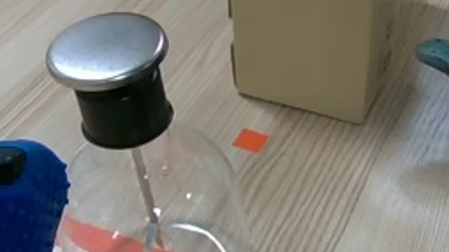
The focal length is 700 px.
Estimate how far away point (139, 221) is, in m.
0.32
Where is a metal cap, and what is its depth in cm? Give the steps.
Position in the image: (106, 50)
Opposite edges: (47, 67), (165, 37)
Size in the image = sqrt((165 - 47)^2 + (67 - 37)^2) = 122 px
Actual size: about 4.8 cm
Distance = focal length * actual size / size in the image = 700 * 4.8 / 122 = 27.5 cm
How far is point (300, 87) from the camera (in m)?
0.48
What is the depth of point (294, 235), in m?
0.41
